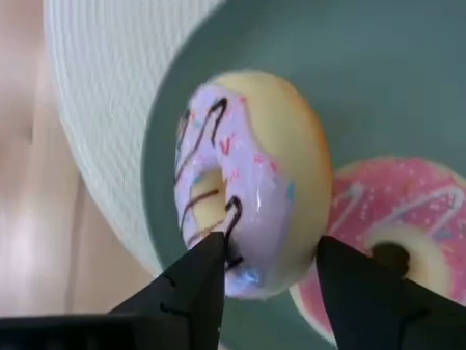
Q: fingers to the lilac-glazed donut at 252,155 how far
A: My estimate: 3.2 centimeters.
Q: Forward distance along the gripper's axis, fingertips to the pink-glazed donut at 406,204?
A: 1.7 centimeters from the fingertips.
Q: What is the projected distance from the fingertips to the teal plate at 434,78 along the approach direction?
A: 4.9 centimeters in the pointing direction.
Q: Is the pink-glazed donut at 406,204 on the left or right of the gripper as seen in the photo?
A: It's right for the pink-glazed donut at 406,204.
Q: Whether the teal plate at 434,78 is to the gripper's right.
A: yes
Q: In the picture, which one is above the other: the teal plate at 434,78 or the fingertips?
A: In the picture, the teal plate at 434,78 is above the fingertips.
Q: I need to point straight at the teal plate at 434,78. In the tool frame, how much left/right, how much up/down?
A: Move 6.8 centimeters to the right and 5.2 centimeters up.
